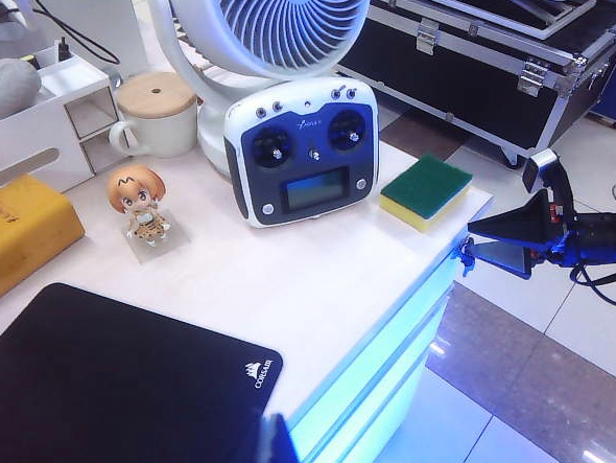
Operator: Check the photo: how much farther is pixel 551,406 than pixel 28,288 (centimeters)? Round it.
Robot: Looks like 69 centimetres.
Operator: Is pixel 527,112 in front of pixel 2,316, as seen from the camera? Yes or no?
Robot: no
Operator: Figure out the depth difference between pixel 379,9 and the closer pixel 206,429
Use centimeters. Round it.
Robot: Just about 146 centimetres.
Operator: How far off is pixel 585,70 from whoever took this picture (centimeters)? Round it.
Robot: Roughly 147 centimetres from the viewpoint.
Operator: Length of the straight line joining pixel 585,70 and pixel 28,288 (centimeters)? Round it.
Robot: The distance is about 161 centimetres.
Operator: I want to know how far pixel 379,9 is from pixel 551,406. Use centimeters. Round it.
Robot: I get 151 centimetres.
